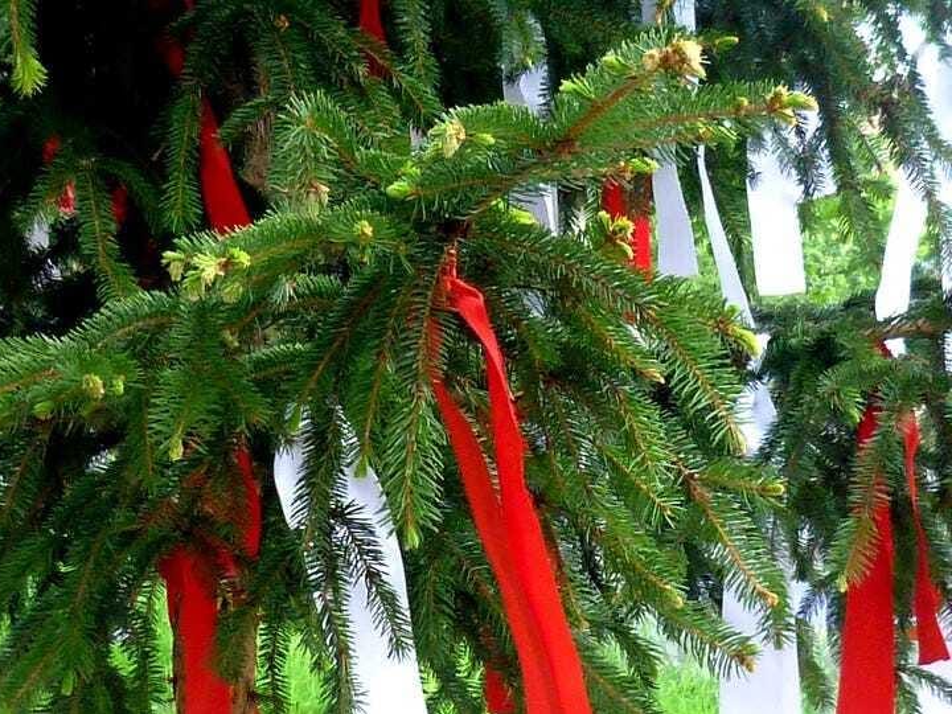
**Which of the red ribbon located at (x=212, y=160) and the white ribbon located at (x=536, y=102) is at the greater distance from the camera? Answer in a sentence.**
Between the red ribbon located at (x=212, y=160) and the white ribbon located at (x=536, y=102), the greater distance from the camera belongs to the white ribbon.

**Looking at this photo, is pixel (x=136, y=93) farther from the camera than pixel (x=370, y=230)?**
Yes.

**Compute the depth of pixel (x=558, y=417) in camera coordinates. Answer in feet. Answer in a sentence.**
Seen from the camera, pixel (x=558, y=417) lies at a depth of 4.9 feet.

